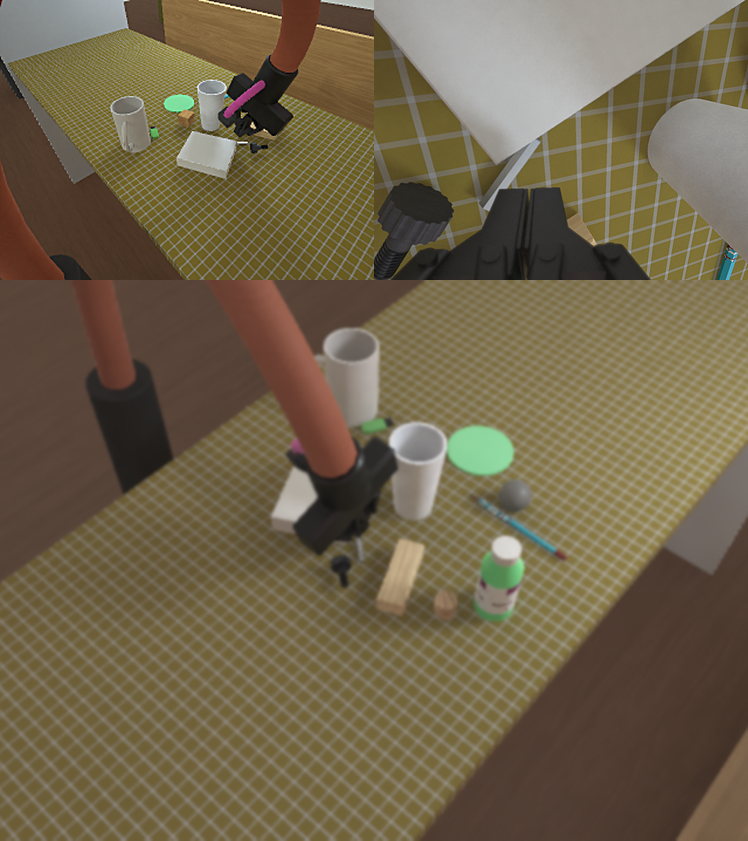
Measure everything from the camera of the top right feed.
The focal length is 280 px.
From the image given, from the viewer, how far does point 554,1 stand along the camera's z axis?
8.1 cm

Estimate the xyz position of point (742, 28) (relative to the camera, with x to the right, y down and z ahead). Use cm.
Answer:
(8.9, -5.4, 13.7)

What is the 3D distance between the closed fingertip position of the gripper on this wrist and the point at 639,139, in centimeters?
7.3

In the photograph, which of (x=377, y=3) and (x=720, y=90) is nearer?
(x=377, y=3)

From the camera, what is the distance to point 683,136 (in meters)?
0.124

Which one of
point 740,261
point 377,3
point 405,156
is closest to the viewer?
point 377,3

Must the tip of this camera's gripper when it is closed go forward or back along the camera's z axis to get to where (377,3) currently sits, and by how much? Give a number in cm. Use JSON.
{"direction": "back", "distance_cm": 2.7}

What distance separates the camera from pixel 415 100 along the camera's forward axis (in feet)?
0.336

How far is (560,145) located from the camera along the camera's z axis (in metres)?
0.130

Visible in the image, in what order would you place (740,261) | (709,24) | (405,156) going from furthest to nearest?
(740,261)
(709,24)
(405,156)

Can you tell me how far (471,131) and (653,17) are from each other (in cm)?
7.0

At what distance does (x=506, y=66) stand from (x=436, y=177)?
0.201 feet

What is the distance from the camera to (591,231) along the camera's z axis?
0.519 ft

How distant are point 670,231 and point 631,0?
0.485ft

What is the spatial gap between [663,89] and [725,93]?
0.041m

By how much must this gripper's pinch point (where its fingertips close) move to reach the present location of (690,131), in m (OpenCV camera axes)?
(0.067, -0.027, 0.027)

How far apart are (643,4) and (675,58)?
50mm

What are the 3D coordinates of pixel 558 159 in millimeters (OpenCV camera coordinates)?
(-1, 10, 132)

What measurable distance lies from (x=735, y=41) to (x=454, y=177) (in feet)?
0.486

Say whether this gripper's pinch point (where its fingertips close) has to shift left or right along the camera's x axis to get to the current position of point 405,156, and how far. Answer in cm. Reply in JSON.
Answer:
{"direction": "left", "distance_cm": 5.0}

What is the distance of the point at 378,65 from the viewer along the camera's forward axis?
0.094m

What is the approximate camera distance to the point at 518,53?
0.273 ft

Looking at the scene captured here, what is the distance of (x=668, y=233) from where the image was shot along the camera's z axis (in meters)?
0.182

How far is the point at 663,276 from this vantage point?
200mm

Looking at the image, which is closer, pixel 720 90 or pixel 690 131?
pixel 690 131

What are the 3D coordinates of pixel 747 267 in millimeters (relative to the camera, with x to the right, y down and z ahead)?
(157, 108, 235)

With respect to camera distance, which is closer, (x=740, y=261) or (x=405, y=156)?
(x=405, y=156)
